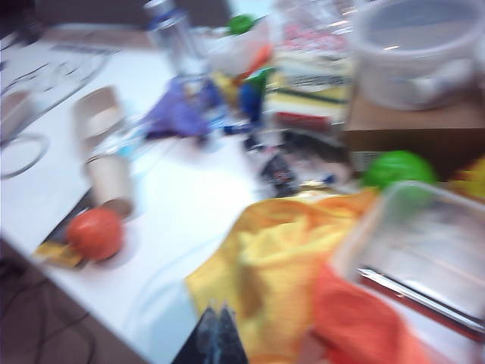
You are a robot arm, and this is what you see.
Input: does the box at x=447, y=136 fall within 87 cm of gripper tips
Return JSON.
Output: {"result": true}
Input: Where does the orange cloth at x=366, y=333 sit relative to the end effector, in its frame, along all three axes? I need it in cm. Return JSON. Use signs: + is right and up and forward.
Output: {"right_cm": 10.1, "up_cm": -16.3, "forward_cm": 11.0}
